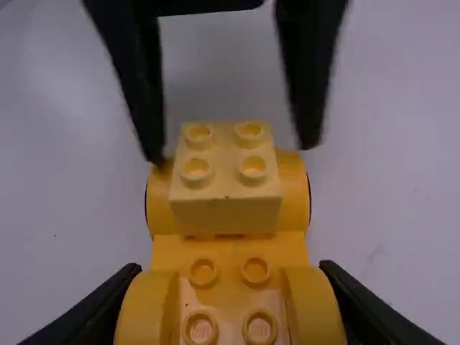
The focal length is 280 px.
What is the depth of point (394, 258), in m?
0.109
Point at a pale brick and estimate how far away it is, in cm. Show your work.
Pixel: (226, 208)
Edges: (172, 179), (279, 177)
Size in the image = √((279 - 172)² + (179 - 177)²) = 107 px
True size ≈ 3.2 cm
Depth = focal length · true size / size in the image = 280 · 3.2 / 107 = 8.4 cm
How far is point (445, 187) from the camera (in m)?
0.130
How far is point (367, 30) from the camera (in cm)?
23.4
